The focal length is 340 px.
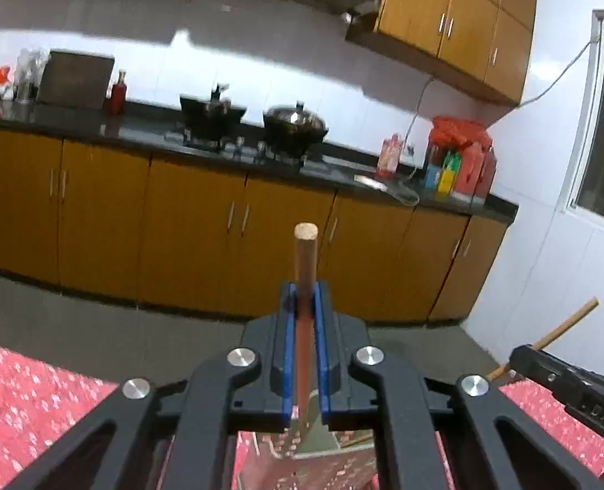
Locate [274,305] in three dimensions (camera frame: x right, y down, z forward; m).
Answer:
(-0.128, 0.285, 1.594)

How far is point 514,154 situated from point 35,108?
2715 millimetres

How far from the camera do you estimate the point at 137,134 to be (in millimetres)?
1201

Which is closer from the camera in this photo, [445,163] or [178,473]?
[178,473]

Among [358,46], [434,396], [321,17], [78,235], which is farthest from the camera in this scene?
[358,46]

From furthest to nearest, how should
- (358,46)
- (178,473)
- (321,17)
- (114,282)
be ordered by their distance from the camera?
(358,46), (321,17), (114,282), (178,473)

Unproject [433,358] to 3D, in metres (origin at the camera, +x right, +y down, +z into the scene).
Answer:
(0.706, 0.631, 1.681)

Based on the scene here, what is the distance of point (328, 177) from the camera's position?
1.414m

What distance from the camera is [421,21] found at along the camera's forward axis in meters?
1.364

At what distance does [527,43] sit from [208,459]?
248.1cm

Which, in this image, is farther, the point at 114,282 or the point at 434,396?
the point at 114,282

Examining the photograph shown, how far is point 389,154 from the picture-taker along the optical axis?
190.7 centimetres

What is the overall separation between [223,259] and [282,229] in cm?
28.2

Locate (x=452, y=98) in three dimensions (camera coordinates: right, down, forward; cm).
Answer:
(102.4, -96.6, 198.3)

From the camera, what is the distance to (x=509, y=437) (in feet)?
0.186

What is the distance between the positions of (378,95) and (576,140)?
1.222 meters

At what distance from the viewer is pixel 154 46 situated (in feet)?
4.683

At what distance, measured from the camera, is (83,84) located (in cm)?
135.2

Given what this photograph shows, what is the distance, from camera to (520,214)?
1.732 metres

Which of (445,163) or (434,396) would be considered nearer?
(434,396)

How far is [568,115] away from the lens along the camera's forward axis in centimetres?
138.1

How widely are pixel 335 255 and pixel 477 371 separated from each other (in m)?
1.064

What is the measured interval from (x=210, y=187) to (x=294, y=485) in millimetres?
1159
